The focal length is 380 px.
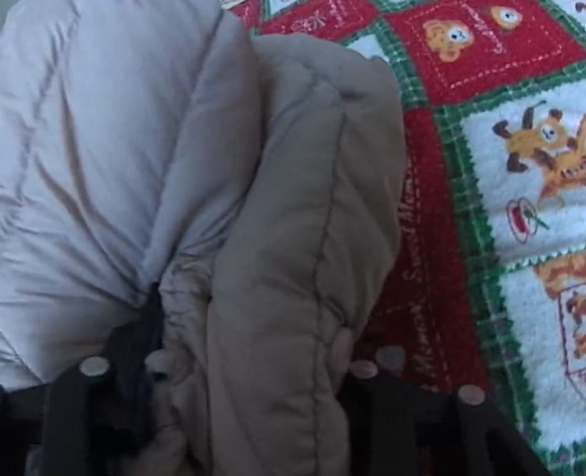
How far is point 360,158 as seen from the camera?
0.093 meters

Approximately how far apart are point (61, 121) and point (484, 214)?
13.0 centimetres

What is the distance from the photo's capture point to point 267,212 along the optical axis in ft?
0.277

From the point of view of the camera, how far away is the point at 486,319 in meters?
0.098

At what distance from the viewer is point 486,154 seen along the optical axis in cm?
12.1

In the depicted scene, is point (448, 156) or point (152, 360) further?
point (448, 156)

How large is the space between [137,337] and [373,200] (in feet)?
0.216

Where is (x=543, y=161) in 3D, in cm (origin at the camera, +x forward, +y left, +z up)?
(10.8, -8.9, 2.3)

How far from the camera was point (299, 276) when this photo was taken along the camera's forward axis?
0.261ft

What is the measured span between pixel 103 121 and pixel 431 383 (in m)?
0.113

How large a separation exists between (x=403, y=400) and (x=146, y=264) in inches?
2.69

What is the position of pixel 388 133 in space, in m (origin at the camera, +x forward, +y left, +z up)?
(0.101, -0.028, 0.029)

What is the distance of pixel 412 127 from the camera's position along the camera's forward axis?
143 millimetres

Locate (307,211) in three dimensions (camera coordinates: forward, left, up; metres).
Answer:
(0.085, -0.003, 0.006)

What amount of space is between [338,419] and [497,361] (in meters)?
0.053

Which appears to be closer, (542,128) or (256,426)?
(256,426)

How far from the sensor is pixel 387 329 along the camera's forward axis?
11.1 centimetres

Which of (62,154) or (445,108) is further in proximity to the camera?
(445,108)

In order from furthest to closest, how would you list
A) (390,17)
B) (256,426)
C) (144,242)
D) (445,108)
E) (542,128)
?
(390,17), (445,108), (542,128), (144,242), (256,426)

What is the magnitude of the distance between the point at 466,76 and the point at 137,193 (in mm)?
142

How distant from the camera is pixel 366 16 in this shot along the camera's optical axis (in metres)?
0.197

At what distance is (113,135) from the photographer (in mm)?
82

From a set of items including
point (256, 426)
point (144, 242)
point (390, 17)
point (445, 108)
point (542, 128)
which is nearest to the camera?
point (256, 426)
